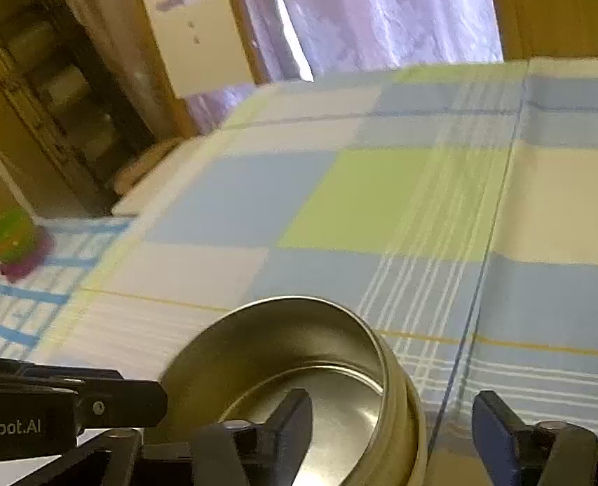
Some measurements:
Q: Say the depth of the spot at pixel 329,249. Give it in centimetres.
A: around 41.6 centimeters
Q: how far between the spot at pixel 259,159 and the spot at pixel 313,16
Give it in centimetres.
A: around 118.8 centimeters
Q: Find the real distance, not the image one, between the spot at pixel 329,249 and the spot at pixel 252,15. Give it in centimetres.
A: around 135.8 centimeters
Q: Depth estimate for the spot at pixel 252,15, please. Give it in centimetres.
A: around 155.0 centimeters
